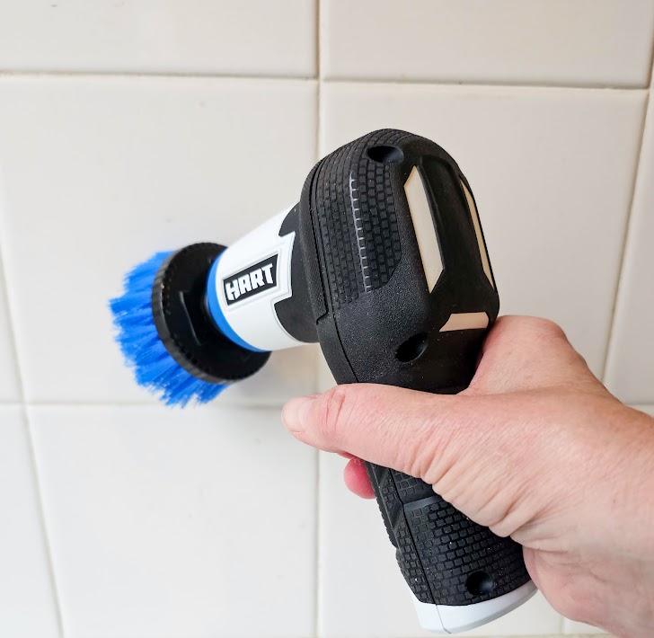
I'd like to know the distance between the black rubber housing located at (404, 334) and the blue bristle brush located at (180, 327). Answer in centimeters. Answer: 10.9 centimeters
length the black rubber housing located at (404, 334) please
Answer in centimeters. Answer: 15.6 centimeters
What is the length of the blue bristle brush located at (180, 327) at its widest or tallest, whichever is longer? Answer in centimeters. Answer: 6.5 centimeters
How much jaw opening does the black rubber housing located at (404, 334) require? Answer in centimeters. Answer: 6.7 centimeters
